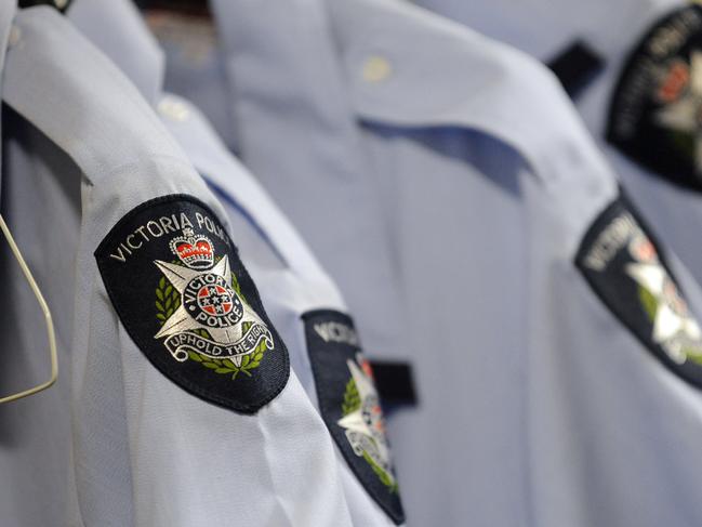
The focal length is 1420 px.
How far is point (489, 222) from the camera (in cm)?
79.5
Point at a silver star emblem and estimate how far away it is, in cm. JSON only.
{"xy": [367, 420], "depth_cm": 66.8}
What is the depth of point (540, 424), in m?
0.74
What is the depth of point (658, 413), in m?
0.71
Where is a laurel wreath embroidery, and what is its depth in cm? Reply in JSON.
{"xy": [212, 364], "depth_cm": 57.7}
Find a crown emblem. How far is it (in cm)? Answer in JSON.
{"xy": [193, 250], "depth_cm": 58.2}
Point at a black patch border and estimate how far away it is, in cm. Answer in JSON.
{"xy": [251, 300], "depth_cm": 59.6}
